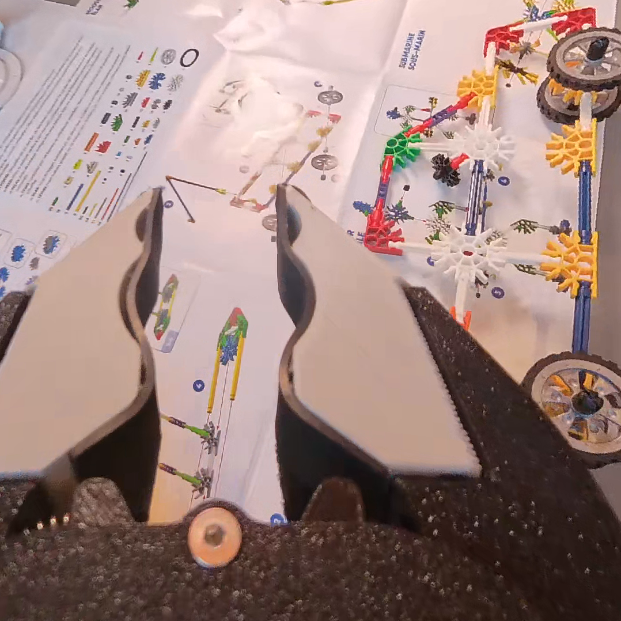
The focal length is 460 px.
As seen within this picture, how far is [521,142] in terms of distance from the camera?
323 mm

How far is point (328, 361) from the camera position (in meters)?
0.083

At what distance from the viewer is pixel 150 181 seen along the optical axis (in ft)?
1.019

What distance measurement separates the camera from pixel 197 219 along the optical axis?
0.992ft

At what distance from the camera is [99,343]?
7.8 cm

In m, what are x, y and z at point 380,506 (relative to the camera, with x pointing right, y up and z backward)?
(0.009, -0.026, -0.072)

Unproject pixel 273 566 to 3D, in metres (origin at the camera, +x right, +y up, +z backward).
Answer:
(-0.005, -0.026, -0.054)

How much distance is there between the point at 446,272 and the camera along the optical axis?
0.915ft

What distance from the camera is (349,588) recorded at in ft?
0.179

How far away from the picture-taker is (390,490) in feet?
0.230

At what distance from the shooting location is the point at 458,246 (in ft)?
0.928
